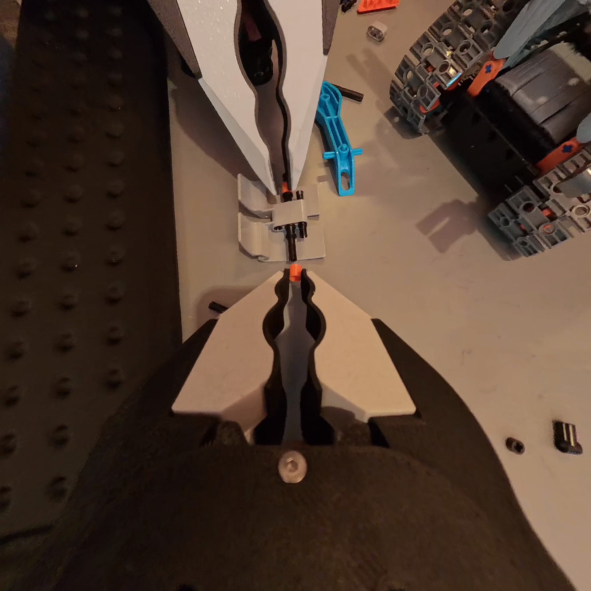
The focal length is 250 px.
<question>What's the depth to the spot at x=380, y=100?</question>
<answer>0.202 metres</answer>
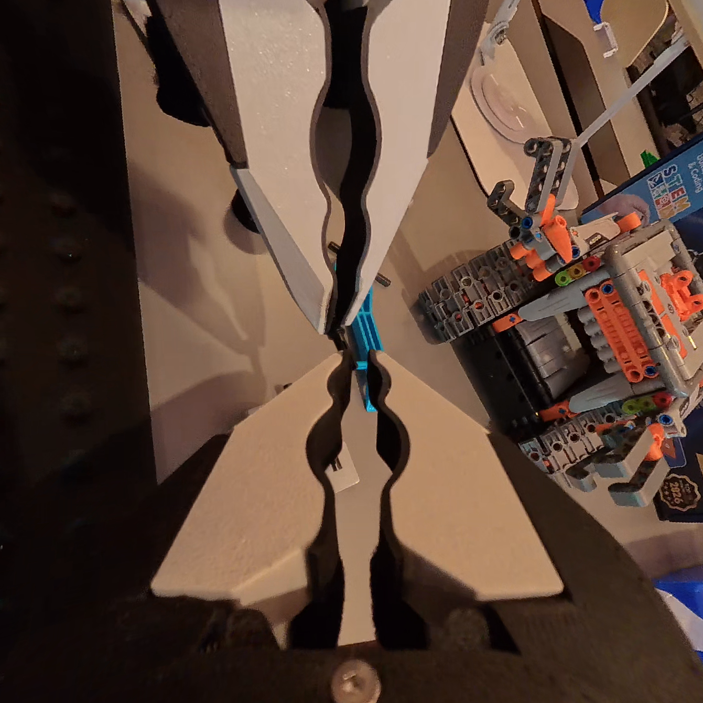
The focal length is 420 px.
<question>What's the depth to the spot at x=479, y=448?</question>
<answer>0.089 metres</answer>
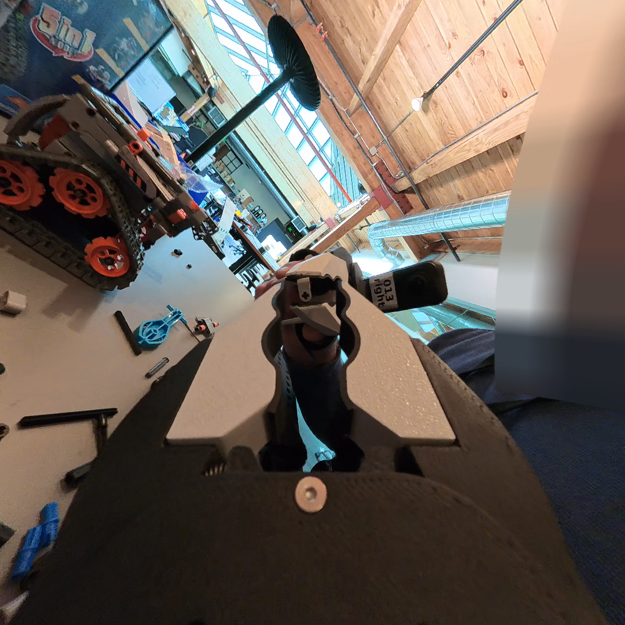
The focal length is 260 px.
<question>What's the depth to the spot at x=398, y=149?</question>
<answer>3.846 metres</answer>
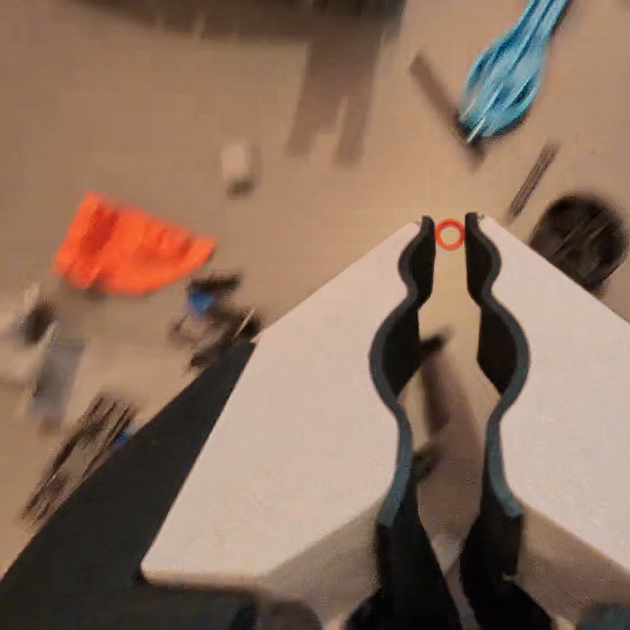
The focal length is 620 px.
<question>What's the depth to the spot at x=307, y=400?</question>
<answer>0.087 metres</answer>
